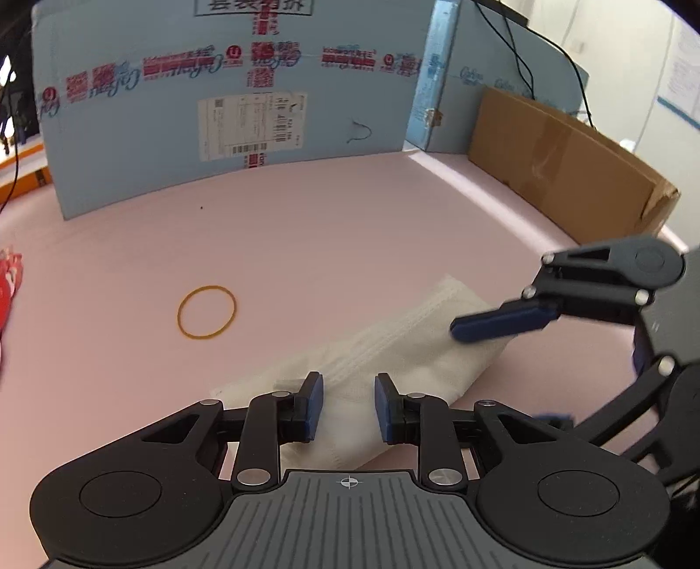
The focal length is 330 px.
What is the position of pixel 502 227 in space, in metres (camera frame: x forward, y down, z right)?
(0.359, -0.090, 0.182)

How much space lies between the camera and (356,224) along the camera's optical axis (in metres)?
0.309

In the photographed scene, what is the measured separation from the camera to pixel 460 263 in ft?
0.963

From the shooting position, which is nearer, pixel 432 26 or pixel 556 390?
pixel 556 390

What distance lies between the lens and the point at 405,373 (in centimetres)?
17.2

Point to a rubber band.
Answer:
(207, 311)

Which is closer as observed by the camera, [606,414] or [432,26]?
[606,414]

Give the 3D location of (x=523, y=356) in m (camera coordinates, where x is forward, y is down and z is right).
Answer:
(0.225, 0.042, 0.131)

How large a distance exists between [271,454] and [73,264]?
0.290 m

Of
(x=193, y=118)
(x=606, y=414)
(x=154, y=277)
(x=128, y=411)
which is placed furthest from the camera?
(x=193, y=118)

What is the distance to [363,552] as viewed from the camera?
0.041 metres

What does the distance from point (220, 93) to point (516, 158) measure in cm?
41.7

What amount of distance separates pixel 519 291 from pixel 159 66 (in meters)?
0.418

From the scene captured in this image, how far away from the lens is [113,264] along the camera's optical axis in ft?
0.748

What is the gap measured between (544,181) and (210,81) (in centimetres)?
44.8

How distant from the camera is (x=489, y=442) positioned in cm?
7.6

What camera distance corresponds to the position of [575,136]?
1.025 ft

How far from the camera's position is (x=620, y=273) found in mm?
127
